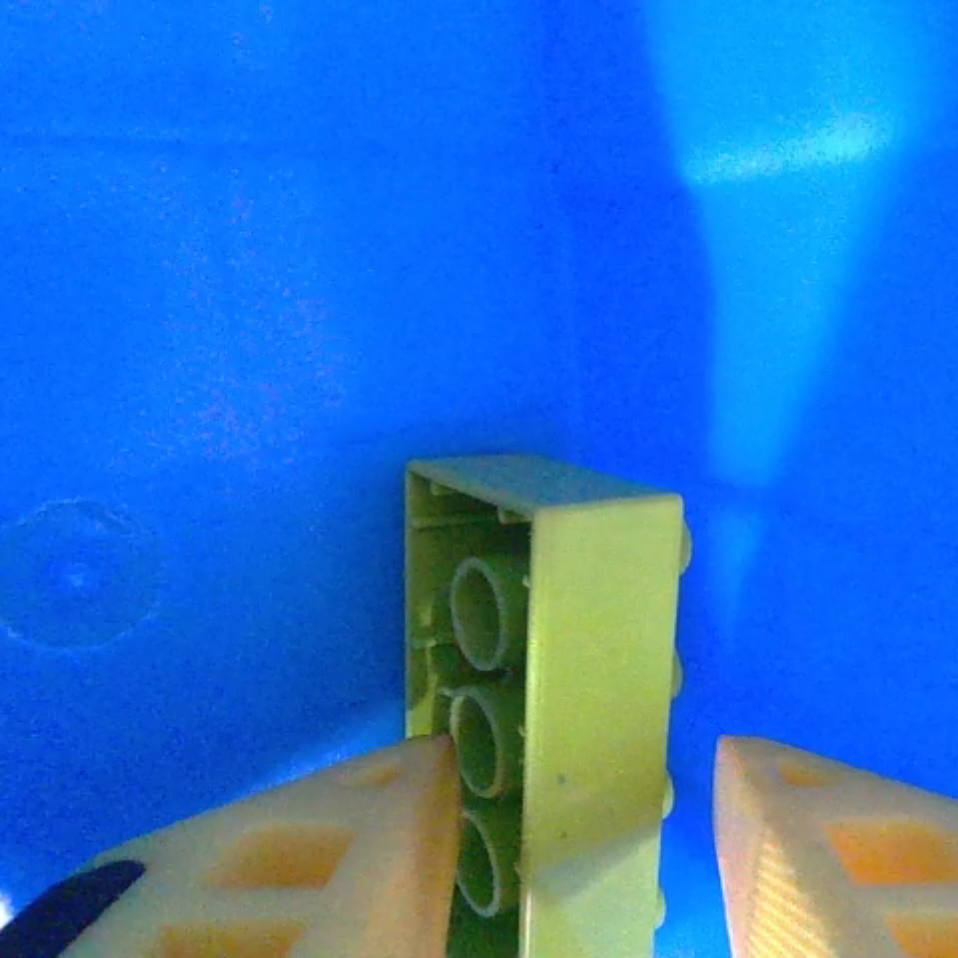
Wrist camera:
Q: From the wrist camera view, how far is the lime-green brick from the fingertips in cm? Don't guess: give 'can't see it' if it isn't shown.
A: 2.2
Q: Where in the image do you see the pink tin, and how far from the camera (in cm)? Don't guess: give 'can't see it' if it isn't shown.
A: can't see it
